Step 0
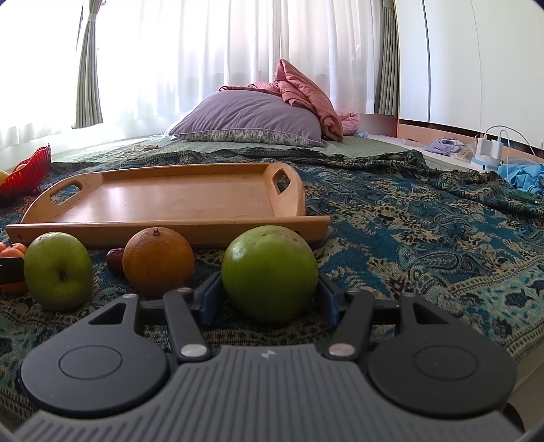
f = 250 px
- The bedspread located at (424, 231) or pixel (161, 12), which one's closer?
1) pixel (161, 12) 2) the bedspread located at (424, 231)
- 2) the bedspread located at (424, 231)
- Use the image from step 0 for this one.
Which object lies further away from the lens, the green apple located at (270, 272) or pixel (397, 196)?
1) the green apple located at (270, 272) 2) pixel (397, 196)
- 2) pixel (397, 196)
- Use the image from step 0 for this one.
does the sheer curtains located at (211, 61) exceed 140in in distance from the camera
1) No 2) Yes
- 1) No
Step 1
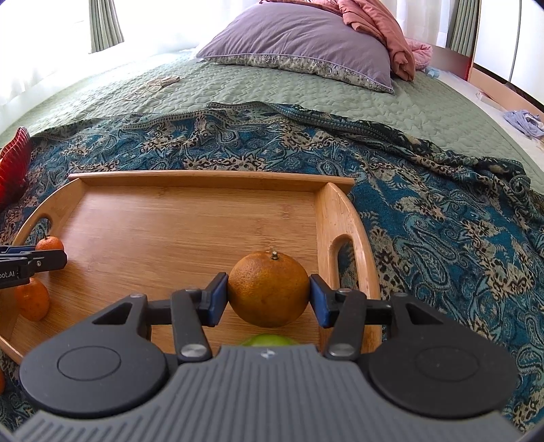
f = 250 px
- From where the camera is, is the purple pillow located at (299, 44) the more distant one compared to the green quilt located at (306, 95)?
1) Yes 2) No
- 1) Yes
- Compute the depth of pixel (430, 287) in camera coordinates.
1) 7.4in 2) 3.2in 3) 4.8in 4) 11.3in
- 1) 7.4in
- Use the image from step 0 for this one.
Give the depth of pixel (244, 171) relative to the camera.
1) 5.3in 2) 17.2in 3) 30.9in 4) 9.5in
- 2) 17.2in
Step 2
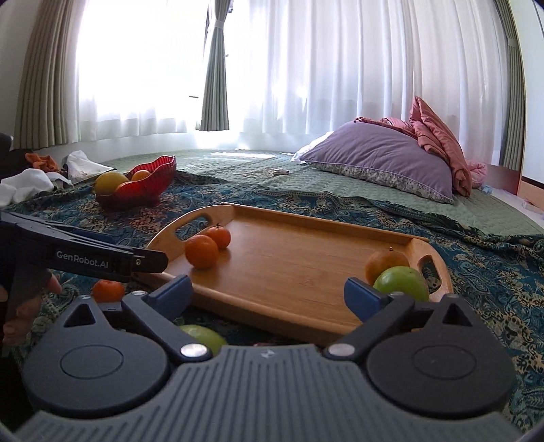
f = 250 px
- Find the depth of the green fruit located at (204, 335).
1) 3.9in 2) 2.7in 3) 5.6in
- 3) 5.6in
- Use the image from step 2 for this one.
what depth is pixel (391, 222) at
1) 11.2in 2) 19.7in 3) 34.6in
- 2) 19.7in
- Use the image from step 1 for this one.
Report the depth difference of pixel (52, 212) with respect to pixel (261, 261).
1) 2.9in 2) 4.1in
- 2) 4.1in
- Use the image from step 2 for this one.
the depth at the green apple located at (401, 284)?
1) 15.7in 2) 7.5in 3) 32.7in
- 2) 7.5in
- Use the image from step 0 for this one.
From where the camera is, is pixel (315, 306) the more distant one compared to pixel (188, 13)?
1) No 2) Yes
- 1) No
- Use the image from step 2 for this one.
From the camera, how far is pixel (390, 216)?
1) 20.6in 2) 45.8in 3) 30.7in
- 1) 20.6in
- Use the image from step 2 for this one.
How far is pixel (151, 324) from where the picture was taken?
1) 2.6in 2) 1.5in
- 1) 2.6in
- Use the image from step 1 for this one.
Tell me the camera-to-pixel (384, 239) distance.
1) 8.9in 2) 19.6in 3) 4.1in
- 1) 8.9in
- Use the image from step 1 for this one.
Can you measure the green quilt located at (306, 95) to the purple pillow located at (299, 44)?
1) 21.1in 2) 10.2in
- 2) 10.2in
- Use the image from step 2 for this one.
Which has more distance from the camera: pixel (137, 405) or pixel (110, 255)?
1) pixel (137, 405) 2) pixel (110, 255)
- 2) pixel (110, 255)
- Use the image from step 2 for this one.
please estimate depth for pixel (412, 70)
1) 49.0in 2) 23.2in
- 1) 49.0in
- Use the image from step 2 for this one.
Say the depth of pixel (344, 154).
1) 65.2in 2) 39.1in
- 2) 39.1in
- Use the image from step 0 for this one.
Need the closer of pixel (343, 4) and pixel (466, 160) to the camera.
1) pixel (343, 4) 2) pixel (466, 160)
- 2) pixel (466, 160)
